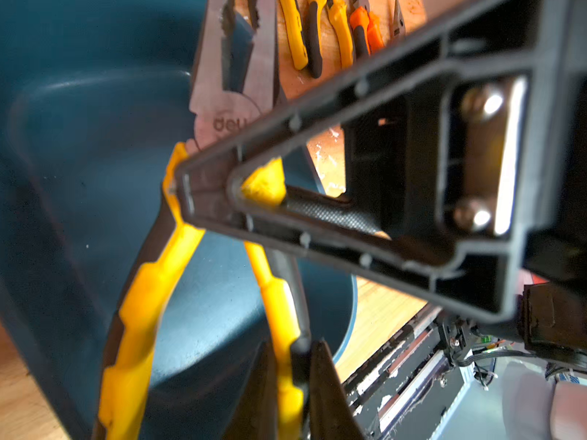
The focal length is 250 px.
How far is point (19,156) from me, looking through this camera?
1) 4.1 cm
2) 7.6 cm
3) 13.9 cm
3)
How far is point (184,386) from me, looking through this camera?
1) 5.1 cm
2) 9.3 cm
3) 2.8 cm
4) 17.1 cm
4)
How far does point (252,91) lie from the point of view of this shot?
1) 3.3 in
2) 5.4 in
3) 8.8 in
1)
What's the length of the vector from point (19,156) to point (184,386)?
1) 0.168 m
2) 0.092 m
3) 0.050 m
1)
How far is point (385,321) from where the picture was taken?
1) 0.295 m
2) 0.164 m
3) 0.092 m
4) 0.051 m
1)
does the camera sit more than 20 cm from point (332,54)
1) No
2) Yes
2)
